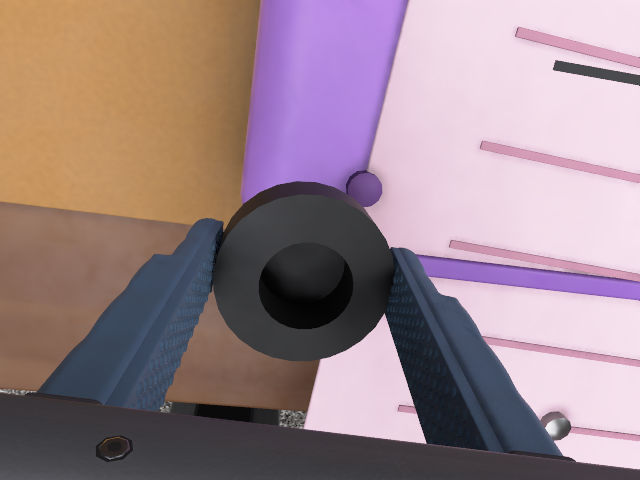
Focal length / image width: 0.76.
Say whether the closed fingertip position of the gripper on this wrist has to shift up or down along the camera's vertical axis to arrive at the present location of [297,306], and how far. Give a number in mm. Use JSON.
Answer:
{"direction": "down", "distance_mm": 20}

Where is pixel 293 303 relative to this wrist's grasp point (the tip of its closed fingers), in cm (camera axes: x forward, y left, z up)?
(0.2, 0.5, -1.9)

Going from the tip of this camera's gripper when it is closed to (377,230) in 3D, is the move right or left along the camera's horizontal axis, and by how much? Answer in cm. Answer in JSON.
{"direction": "right", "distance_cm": 2.8}

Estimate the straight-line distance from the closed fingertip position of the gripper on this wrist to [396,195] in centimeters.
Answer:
9.5

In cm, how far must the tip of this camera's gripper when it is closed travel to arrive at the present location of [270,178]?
8.5

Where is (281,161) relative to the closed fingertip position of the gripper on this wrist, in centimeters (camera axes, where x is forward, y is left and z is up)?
(6.6, 1.5, 5.3)

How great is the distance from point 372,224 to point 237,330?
2.63 inches

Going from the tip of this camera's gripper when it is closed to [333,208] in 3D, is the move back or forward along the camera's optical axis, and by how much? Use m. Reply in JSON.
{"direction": "back", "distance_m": 0.030}

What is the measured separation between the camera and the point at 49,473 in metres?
0.061

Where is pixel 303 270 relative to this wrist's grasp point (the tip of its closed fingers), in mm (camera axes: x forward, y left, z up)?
(-3, 0, -4)

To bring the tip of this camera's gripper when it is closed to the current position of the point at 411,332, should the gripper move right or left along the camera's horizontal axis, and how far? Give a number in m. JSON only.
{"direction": "right", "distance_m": 0.036}

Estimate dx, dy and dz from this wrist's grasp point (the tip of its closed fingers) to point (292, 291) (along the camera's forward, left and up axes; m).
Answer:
(0.000, 0.005, -0.014)

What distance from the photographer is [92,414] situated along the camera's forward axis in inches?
2.83

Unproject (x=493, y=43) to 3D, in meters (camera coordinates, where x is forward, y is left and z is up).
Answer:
(0.257, -0.091, 0.104)

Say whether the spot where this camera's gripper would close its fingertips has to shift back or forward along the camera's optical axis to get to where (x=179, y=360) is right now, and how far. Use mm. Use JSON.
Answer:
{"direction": "back", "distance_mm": 67}

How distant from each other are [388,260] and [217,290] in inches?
2.60

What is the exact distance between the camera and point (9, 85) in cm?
31.6

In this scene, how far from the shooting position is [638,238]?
303mm

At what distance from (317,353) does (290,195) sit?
6.6 centimetres

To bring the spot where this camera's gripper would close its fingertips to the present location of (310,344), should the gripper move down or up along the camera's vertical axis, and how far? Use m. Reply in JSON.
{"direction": "down", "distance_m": 0.033}
